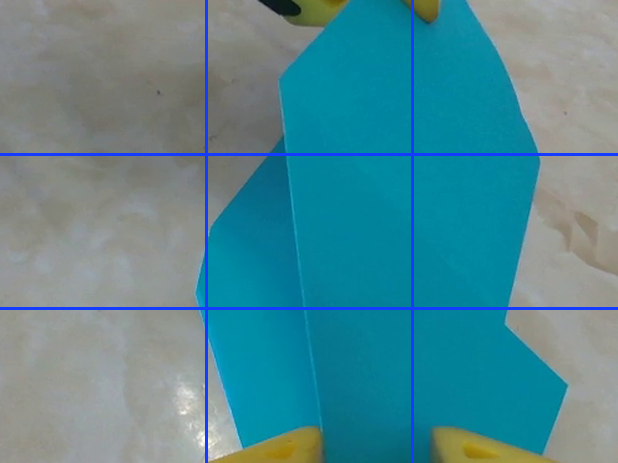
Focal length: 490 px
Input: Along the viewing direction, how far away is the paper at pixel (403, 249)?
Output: 0.105 meters
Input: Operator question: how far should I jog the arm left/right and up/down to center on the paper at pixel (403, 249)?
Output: 0.005 meters right and 0.030 meters up
